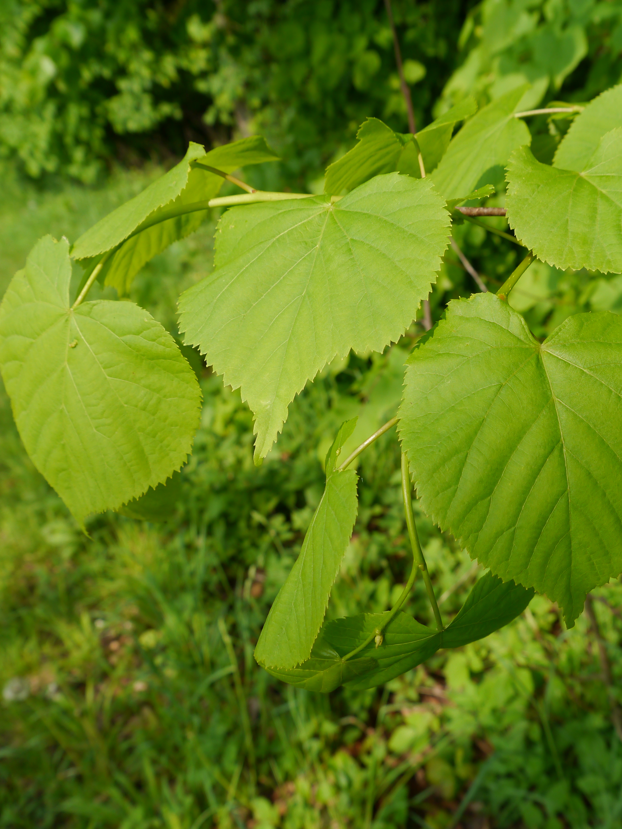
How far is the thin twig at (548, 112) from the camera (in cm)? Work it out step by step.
Edge pixels: (513, 114), (583, 108)
Real size ≈ 3.3 cm
Apparent size = √((583 − 513)² + (114 − 108)²) = 70 px
Focal length ≈ 890 px
Distance from the camera = focal length × real size ÷ apparent size = 890 × 3.3 ÷ 70 = 42.0 cm
